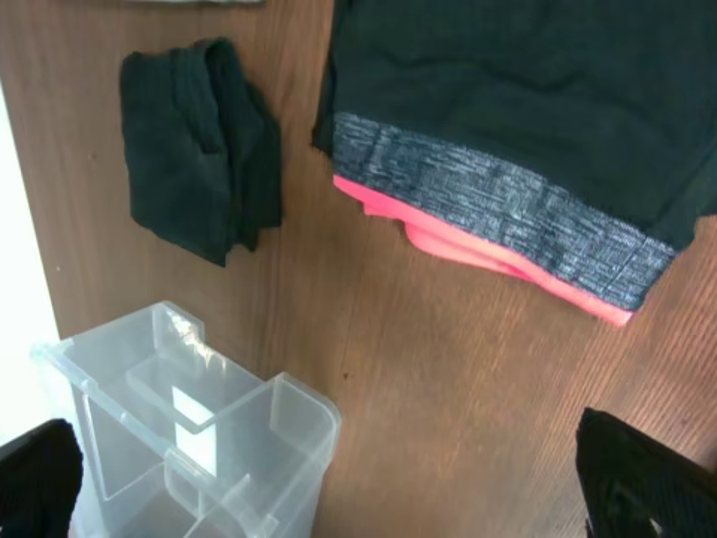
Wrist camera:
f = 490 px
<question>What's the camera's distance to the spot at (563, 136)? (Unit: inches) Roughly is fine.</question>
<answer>It's about 9 inches away.</answer>
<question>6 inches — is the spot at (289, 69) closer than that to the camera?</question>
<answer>No</answer>
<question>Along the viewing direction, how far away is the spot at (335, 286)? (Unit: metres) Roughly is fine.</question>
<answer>It's roughly 0.37 metres from the lens.</answer>
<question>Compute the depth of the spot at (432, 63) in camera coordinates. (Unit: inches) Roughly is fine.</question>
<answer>10 inches.</answer>
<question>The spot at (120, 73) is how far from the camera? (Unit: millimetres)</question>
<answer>Its depth is about 373 millimetres.</answer>
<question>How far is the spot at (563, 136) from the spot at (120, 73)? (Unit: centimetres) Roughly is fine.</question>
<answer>They're about 34 centimetres apart.</answer>
